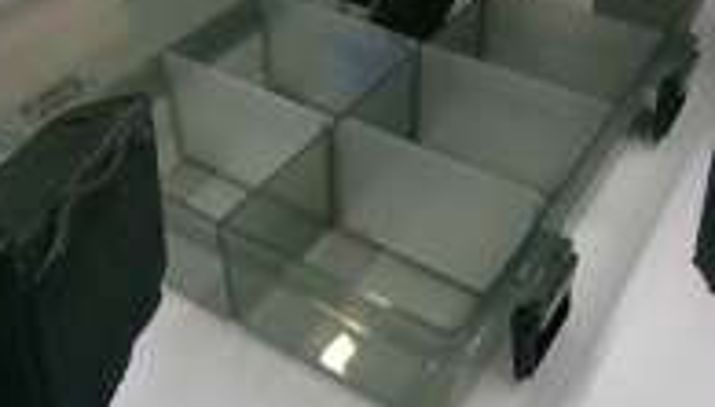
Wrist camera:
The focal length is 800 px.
Input: Give me the depth of point (295,20). In meters, please.
Output: 0.271 m
Input: How much more remote from the camera is point (485,34) than point (20,210)? In meters, please.
Output: 0.210 m
Input: Compared to point (394,317), how much farther from the lens is point (71,34)? In meters, please.
Output: 0.156 m
Input: Let me know whether point (555,313) is farther from the camera than 0.1 m. True or false?
Output: true
Input: Distance, point (485,34) to point (394,317)? In meters, please.
Output: 0.152 m
